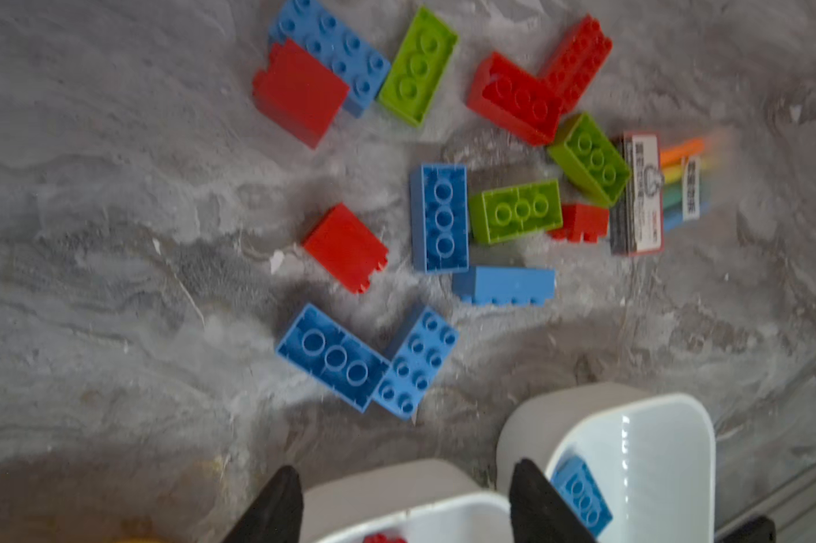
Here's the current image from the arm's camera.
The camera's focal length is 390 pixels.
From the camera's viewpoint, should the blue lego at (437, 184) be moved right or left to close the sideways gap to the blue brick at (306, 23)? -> left
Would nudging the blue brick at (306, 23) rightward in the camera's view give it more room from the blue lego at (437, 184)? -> no
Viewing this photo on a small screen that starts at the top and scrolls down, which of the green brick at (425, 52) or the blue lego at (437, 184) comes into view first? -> the green brick
